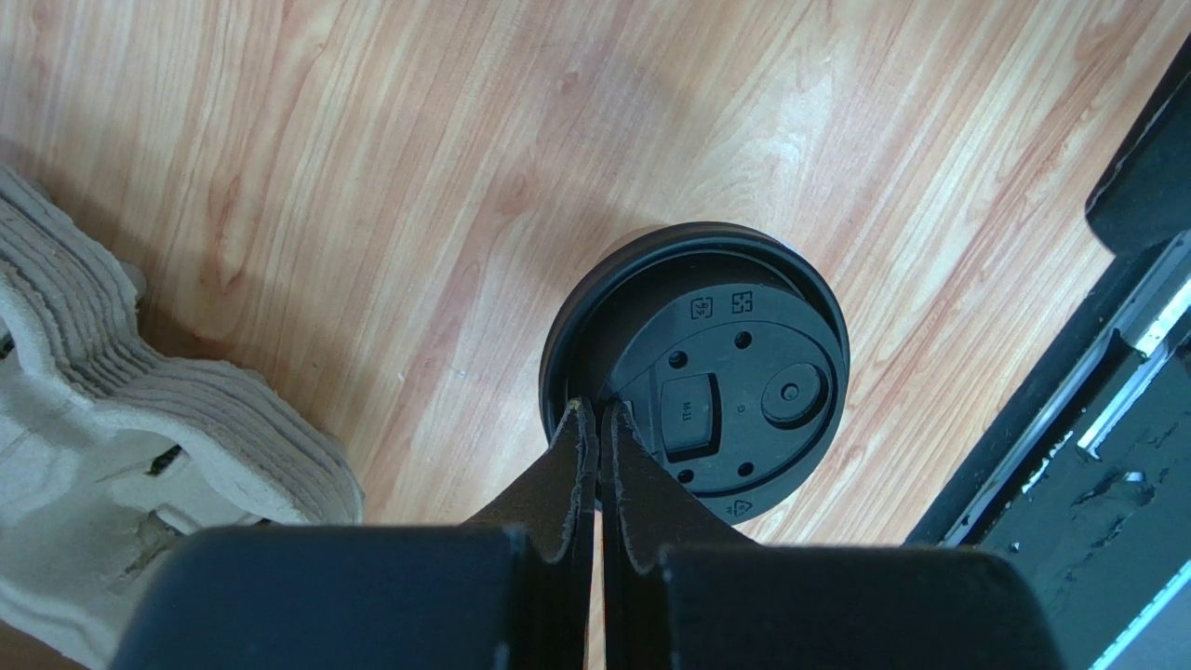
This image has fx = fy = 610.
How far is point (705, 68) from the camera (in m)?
0.242
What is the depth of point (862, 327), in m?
0.283
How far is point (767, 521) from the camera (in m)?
0.315
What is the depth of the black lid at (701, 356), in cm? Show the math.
True span ≈ 7.8 cm
Edge pixels: (571, 294), (837, 421)
Span in pixels = √((837 − 571)² + (421 − 294)²) = 295 px
Distance = focal length × true span ÷ span in pixels = 610 × 7.8 ÷ 295 = 16.1 cm
